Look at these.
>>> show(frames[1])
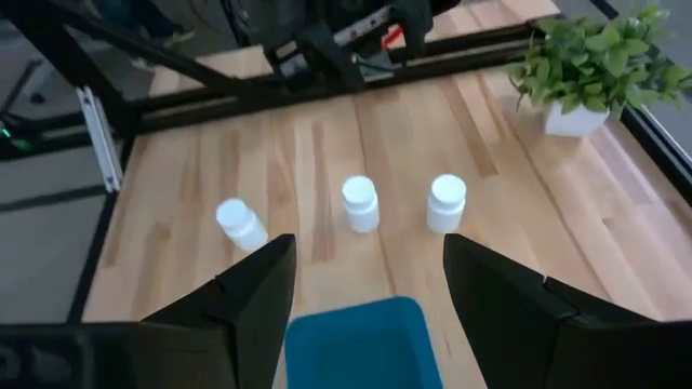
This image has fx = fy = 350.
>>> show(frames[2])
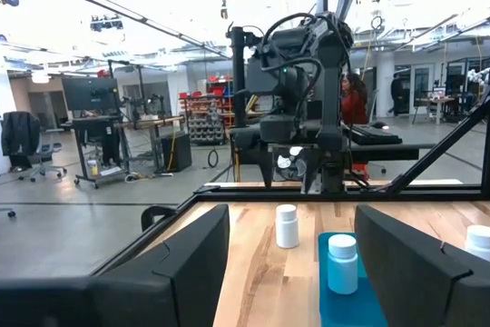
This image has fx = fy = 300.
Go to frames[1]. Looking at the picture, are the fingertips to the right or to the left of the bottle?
Right.
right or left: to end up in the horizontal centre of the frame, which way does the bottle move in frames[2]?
Left.
